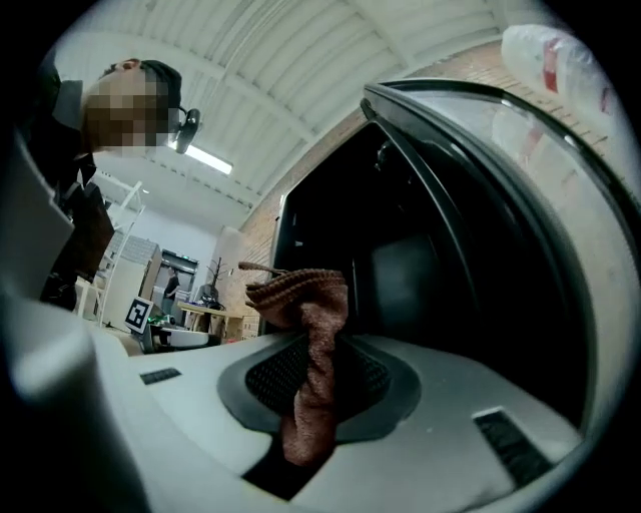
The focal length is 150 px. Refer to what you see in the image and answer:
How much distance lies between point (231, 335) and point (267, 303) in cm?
173.8

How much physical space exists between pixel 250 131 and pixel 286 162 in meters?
0.658

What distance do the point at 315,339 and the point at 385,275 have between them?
1.375 feet

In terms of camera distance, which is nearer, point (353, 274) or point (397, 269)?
point (397, 269)

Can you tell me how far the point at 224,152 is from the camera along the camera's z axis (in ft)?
5.824

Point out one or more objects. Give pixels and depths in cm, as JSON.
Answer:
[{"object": "cloth", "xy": [299, 300], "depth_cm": 10.5}]

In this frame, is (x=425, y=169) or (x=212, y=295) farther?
(x=212, y=295)

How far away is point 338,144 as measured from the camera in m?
0.313

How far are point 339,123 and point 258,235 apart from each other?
4.942 feet

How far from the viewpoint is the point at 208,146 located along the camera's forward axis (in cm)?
164.6

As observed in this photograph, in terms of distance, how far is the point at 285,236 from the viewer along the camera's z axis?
15.11 inches

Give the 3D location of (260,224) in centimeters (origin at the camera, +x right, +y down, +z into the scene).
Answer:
(-73.4, -34.1, 174.7)

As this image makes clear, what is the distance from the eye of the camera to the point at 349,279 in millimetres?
517

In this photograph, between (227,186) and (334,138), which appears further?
(227,186)

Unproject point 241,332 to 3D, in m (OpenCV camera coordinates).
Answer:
(-0.717, 0.719, 1.180)

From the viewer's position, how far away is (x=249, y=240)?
6.092 ft

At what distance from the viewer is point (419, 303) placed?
0.360m

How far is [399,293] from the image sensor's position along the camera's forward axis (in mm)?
410
